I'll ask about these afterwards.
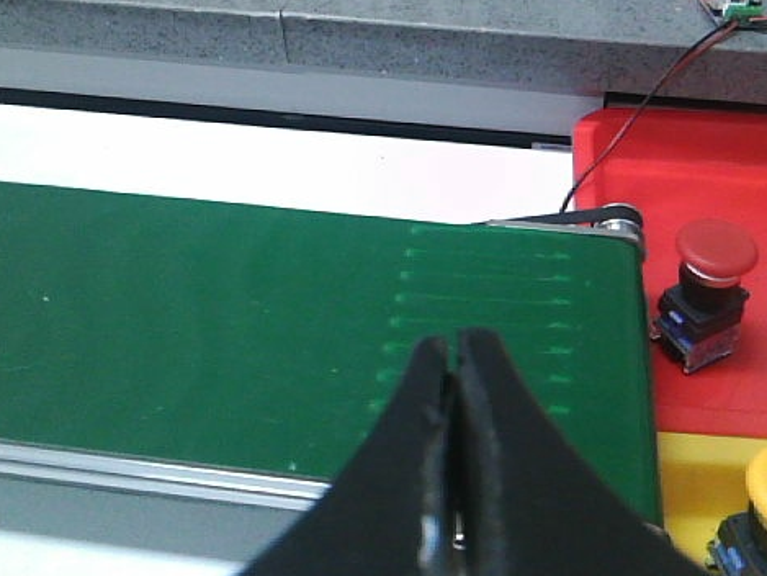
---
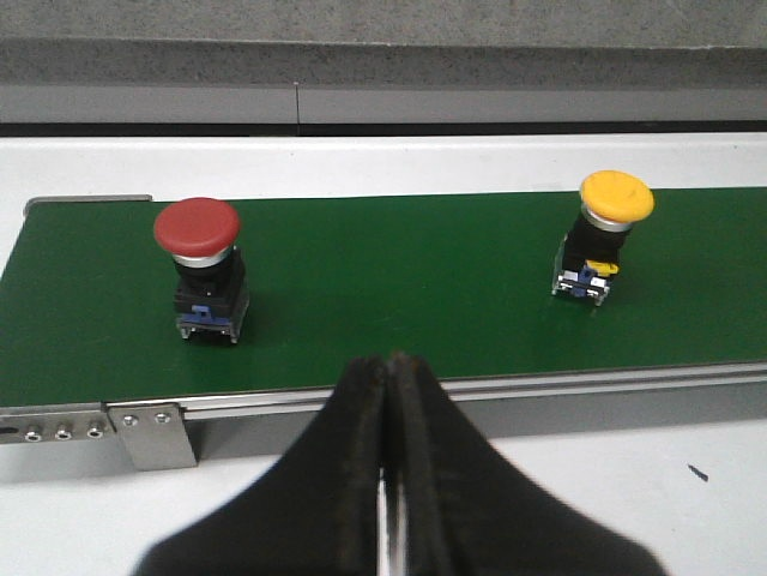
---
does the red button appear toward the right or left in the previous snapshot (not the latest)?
right

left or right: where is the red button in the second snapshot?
left

